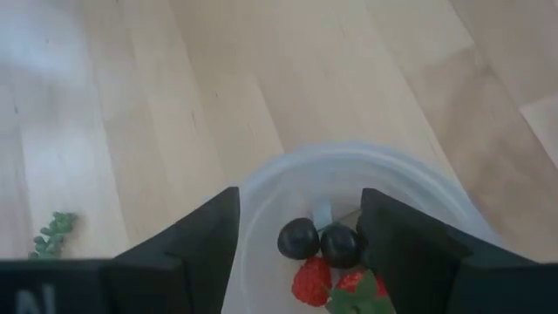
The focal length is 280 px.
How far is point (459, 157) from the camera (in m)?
0.169
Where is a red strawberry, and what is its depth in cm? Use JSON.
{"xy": [312, 277], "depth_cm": 15.9}
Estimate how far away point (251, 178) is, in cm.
19.8
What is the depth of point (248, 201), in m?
0.188
